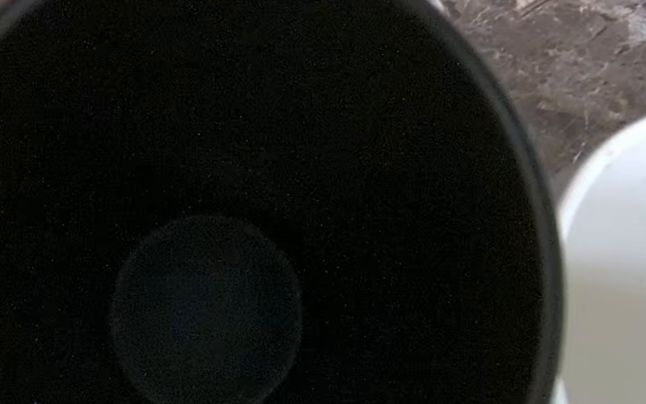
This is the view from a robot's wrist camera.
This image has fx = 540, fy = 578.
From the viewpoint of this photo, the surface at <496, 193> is 9cm away.
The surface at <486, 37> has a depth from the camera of 23cm.
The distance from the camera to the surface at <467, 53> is 8cm.
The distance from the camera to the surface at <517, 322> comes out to 8cm.
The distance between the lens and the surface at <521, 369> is 8cm.
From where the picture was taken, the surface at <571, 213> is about 9cm away.
